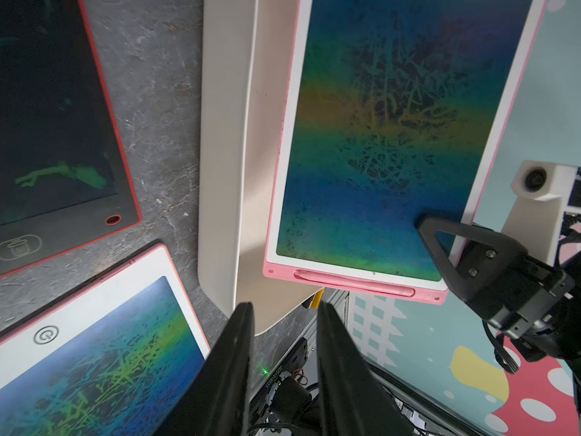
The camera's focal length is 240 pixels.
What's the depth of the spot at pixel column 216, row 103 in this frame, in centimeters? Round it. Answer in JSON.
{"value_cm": 19}

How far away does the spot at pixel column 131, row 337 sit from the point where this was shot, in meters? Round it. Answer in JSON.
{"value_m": 0.21}

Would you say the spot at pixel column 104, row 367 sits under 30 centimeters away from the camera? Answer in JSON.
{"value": true}

